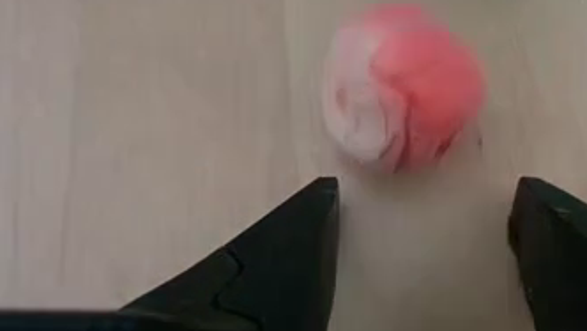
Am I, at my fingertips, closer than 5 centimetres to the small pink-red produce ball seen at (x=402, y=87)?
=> yes
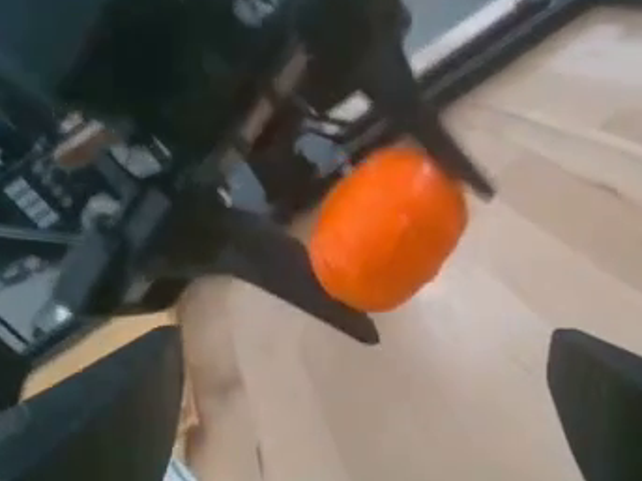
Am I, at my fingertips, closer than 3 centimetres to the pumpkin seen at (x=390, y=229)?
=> no
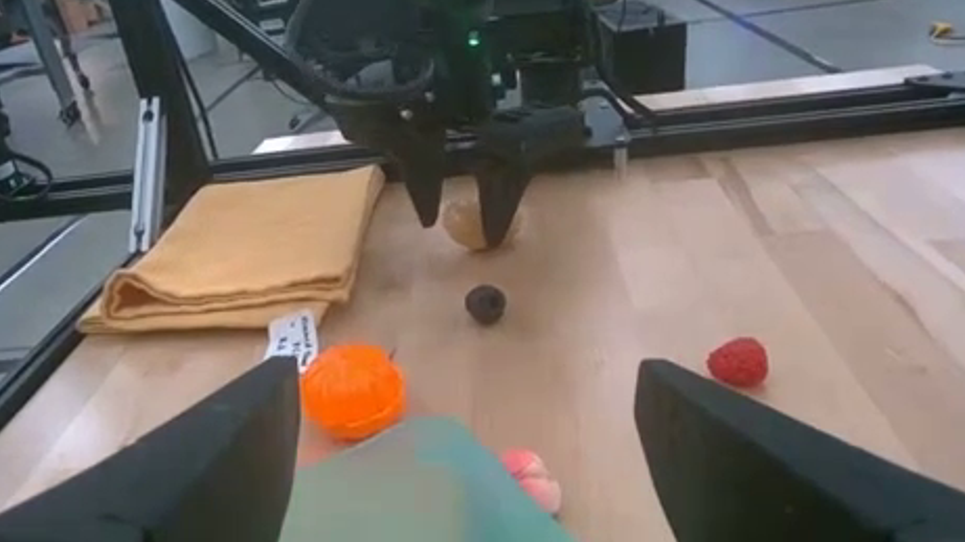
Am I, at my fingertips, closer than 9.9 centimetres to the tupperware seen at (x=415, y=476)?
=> no
